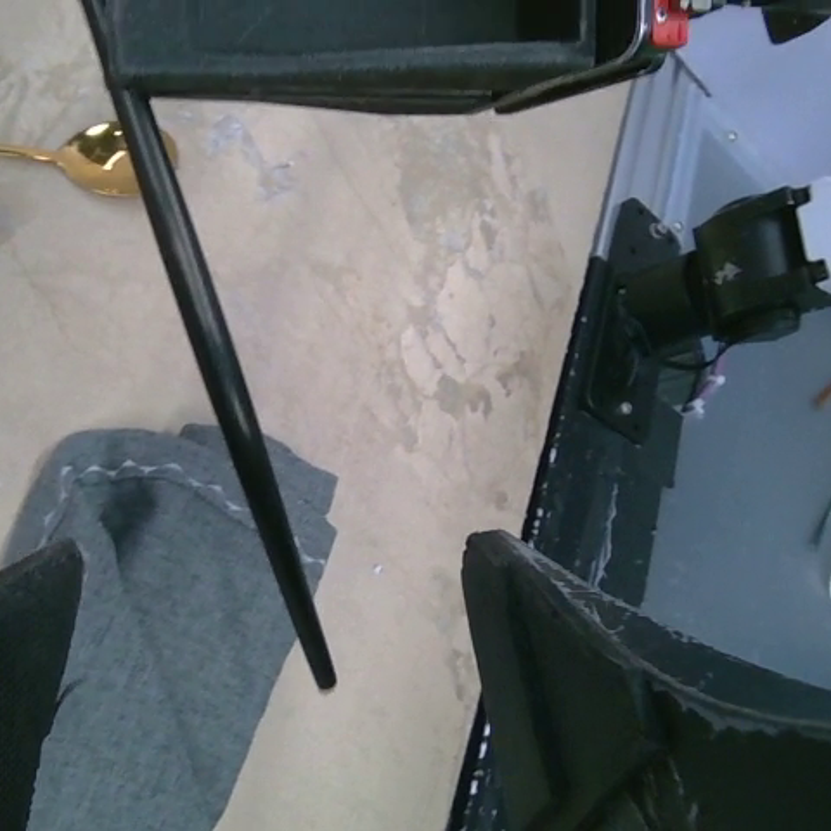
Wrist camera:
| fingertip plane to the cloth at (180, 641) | 7 cm. |
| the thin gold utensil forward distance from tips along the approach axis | 25 cm. |
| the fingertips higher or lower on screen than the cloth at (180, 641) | Higher. |
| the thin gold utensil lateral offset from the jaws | Left 10 cm. |
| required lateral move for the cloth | Left. |
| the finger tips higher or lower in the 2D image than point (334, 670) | Higher. |
